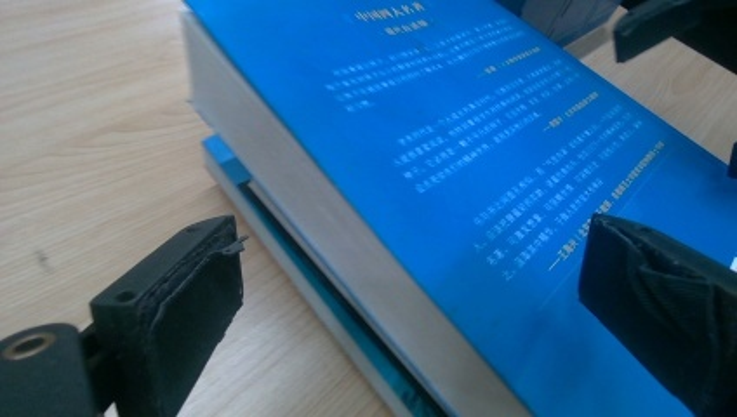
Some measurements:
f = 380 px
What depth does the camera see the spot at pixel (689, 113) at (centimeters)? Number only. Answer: 37.7
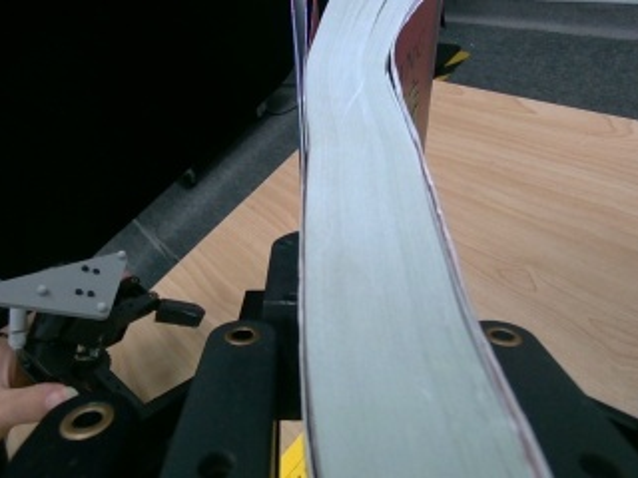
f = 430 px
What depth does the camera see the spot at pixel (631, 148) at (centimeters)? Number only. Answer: 36.0
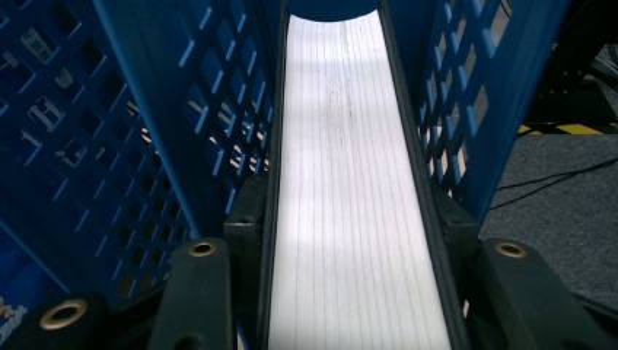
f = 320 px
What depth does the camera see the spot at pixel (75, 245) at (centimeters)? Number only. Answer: 14.9
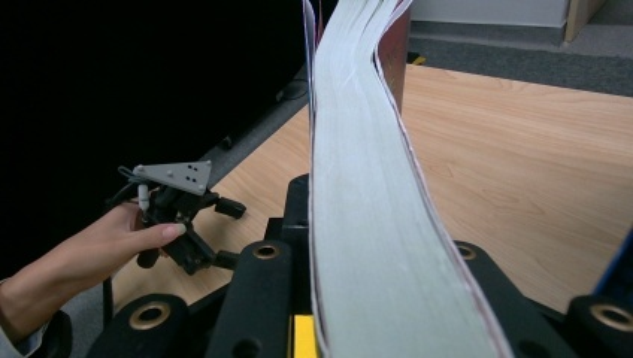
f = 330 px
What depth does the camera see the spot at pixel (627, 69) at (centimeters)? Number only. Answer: 110.7
